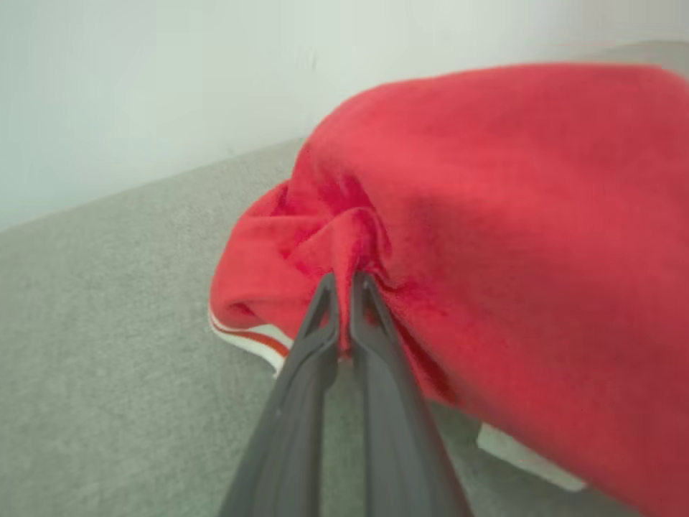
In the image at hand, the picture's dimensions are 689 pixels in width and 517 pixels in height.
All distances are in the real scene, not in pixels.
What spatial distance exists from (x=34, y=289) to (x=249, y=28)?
0.320 meters

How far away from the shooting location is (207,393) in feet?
0.410

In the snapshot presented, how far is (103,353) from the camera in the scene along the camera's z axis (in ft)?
0.451

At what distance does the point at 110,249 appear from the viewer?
183mm

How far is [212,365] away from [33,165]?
14.69 inches

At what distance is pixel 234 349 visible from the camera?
0.140 meters

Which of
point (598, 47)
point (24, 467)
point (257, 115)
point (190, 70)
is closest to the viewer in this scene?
point (24, 467)

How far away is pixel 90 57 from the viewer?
1.038ft

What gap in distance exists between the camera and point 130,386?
12.7 cm

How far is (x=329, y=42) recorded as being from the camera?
397 mm

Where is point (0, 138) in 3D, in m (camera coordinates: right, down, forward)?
(-0.333, -0.117, 0.323)

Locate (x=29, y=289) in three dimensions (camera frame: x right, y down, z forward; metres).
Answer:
(-0.156, 0.015, 0.164)

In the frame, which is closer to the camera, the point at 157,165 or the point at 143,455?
the point at 143,455

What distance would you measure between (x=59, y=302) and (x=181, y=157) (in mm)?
292

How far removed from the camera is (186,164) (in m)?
0.414

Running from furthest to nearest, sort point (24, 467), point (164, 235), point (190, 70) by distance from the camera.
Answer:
point (190, 70), point (164, 235), point (24, 467)

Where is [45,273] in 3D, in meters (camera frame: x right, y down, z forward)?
(-0.153, 0.007, 0.172)

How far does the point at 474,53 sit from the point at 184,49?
0.367 metres

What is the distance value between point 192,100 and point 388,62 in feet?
0.783

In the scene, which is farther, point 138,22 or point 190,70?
point 190,70

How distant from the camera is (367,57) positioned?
1.392 feet

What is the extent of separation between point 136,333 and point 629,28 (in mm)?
802

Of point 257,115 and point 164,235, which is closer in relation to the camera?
point 164,235
